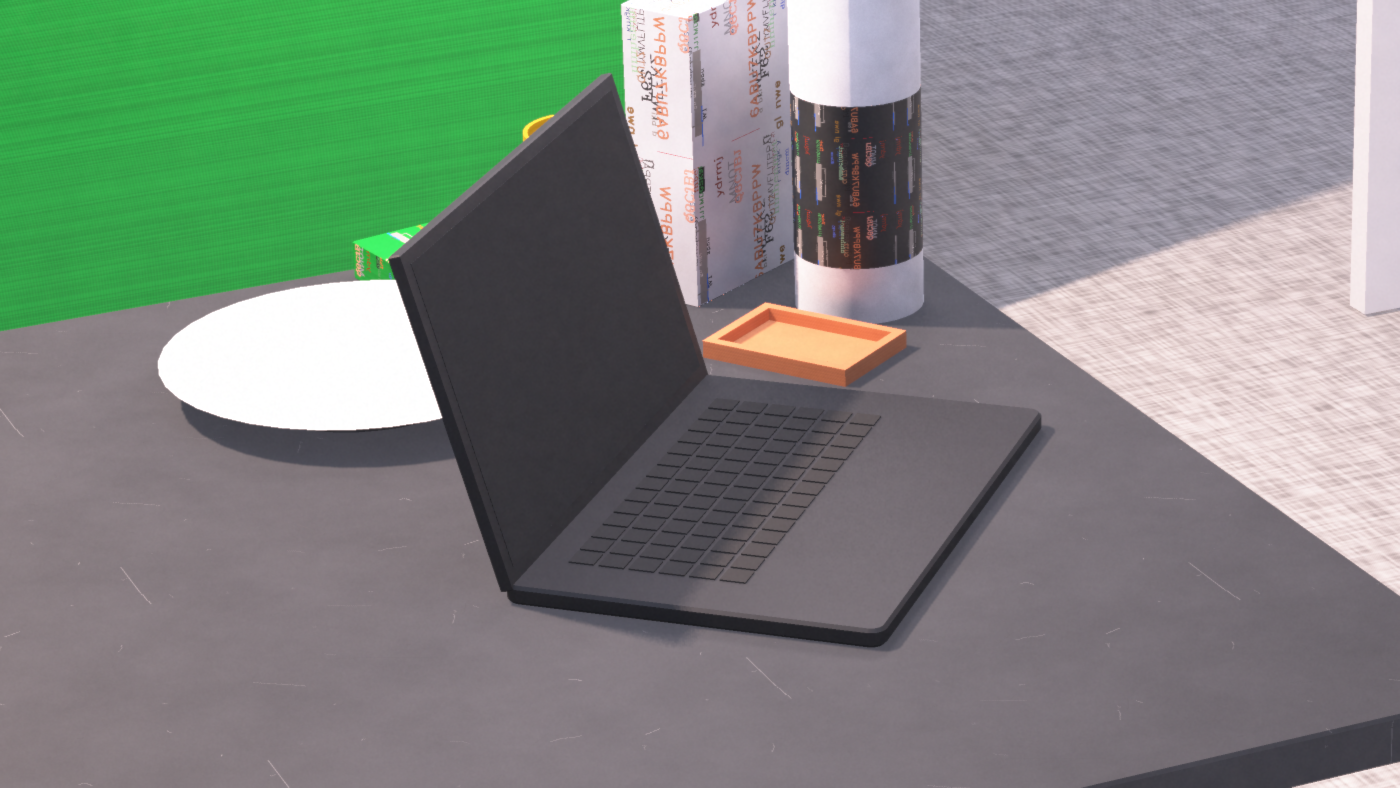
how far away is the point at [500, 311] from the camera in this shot 8.8 feet
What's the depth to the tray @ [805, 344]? 9.8 feet
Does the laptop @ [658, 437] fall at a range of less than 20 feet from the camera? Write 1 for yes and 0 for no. 1
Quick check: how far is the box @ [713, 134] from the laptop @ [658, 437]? 1.0 feet
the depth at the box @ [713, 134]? 10.0 feet
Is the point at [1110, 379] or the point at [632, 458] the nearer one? The point at [632, 458]
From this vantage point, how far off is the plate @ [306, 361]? 9.8 feet
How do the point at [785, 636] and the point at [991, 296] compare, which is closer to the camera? The point at [785, 636]
